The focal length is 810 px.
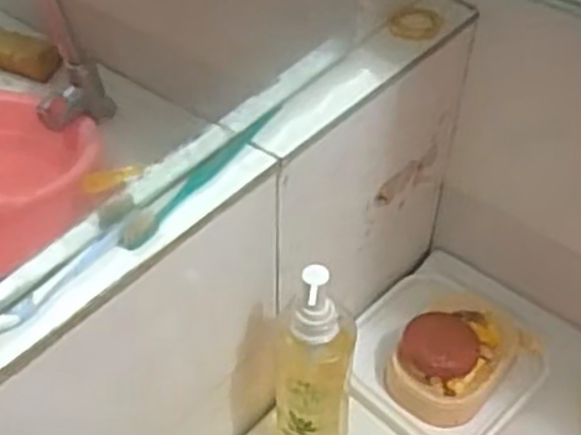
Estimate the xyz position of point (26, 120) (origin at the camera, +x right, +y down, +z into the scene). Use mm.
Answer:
(-364, -133, 1086)

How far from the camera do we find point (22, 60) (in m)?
1.105

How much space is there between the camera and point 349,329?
0.630 m

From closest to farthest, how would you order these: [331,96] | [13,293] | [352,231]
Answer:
[13,293] < [331,96] < [352,231]

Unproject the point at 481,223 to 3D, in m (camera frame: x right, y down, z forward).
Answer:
(0.187, 0.007, 0.828)

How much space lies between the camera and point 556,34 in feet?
2.301

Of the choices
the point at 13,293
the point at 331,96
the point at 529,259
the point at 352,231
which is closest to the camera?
the point at 13,293

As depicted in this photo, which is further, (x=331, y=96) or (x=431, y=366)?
(x=431, y=366)

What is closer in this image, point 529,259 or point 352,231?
point 352,231

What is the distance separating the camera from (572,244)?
777 mm

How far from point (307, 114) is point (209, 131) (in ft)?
0.261

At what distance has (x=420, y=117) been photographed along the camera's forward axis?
28.69 inches

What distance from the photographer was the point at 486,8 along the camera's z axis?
70.8 cm

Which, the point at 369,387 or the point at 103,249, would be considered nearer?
the point at 103,249

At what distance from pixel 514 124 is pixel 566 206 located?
3.48 inches

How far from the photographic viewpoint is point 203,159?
56.0 centimetres

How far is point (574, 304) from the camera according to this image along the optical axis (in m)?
0.800

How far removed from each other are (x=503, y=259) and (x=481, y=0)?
0.263 meters

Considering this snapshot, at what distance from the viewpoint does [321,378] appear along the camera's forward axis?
64.8 cm

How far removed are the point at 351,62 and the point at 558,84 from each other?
199mm

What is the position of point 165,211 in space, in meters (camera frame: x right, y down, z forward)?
(-0.083, -0.004, 0.528)

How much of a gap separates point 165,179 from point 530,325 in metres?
0.471

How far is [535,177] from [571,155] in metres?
0.040
